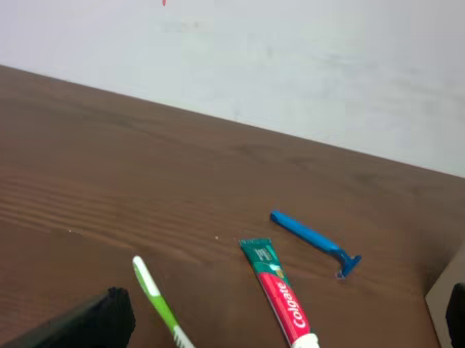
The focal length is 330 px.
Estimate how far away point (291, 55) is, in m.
0.543
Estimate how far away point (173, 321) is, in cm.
25.1
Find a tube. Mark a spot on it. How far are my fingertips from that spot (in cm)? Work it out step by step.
Where the fingertips would meet: pixel (278, 302), depth ≈ 9.5 cm
Tube: pixel (257, 247), depth ≈ 33.4 cm
Forward = object depth - fingertip depth = 33.4 - 9.5 = 23.9 cm
Right of the fingertips ≈ -2.4 cm
Down from the fingertips ≈ 2.9 cm
Distance = √(forward² + right² + down²) = √(23.9² + (-2.4)² + 2.9²) = 24.2 cm
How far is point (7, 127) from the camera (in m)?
0.422
